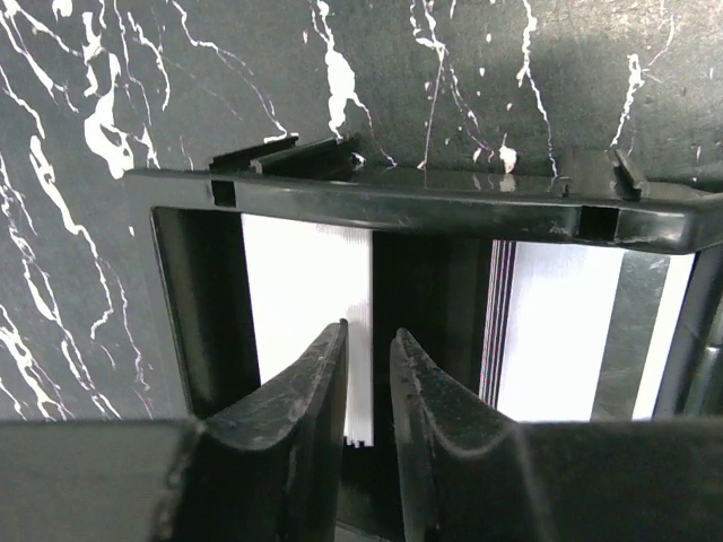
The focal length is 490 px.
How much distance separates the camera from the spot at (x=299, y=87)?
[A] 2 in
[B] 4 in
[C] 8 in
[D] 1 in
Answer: [C] 8 in
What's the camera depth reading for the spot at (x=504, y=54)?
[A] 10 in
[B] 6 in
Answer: [B] 6 in
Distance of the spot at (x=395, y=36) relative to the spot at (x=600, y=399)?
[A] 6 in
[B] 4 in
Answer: [A] 6 in
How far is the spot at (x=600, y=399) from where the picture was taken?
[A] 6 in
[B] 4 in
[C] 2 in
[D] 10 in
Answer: [A] 6 in
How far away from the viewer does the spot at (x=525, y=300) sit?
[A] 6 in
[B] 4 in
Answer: [A] 6 in
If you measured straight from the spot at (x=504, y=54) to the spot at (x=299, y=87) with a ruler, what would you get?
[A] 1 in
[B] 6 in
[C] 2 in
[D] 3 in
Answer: [D] 3 in
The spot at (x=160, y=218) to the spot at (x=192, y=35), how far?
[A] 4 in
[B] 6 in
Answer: [A] 4 in
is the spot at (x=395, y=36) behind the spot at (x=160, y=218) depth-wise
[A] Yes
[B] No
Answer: [A] Yes
